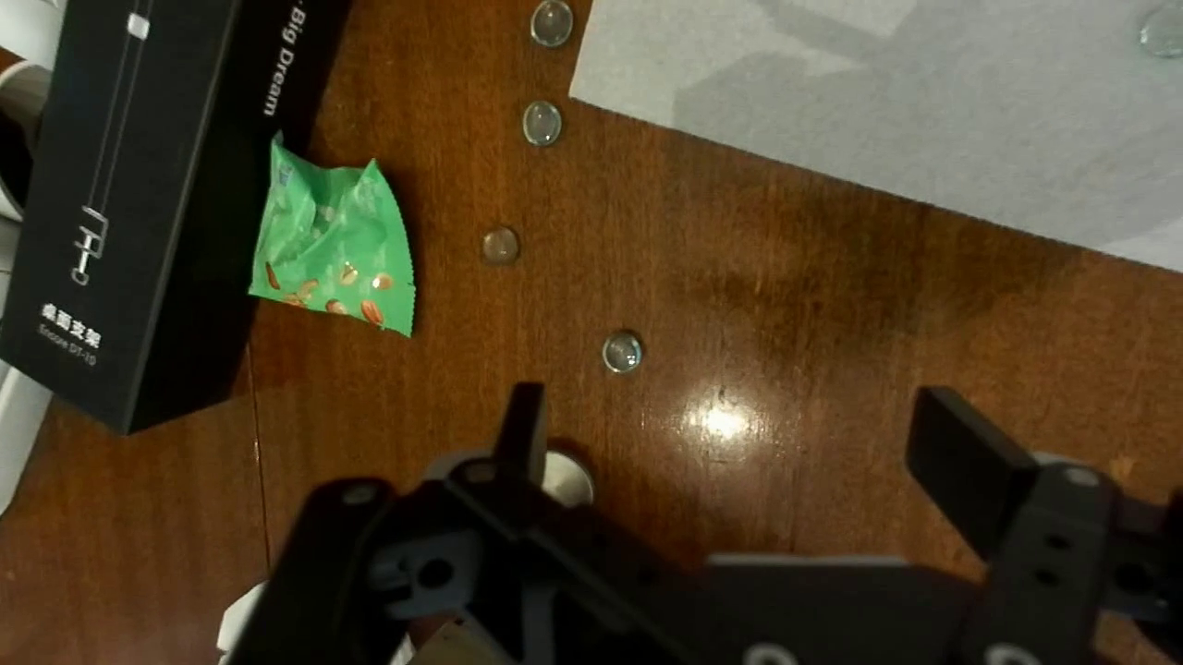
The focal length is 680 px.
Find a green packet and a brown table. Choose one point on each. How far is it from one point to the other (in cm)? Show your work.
Green packet: at (337, 240), depth ~ 32.5 cm
Brown table: at (397, 406), depth ~ 36.1 cm
Difference in the image plane ~ 8.6 cm
Depth difference = 36.1 - 32.5 = 3.6 cm
Total distance = sqrt(difference in the image plane**2 + depth difference**2) = sqrt(8.6**2 + 3.6**2) = 9.3 cm
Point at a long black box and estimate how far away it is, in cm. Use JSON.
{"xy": [130, 232], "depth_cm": 30.6}
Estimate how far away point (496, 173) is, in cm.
32.2
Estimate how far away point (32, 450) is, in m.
0.45
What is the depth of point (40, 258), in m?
0.33
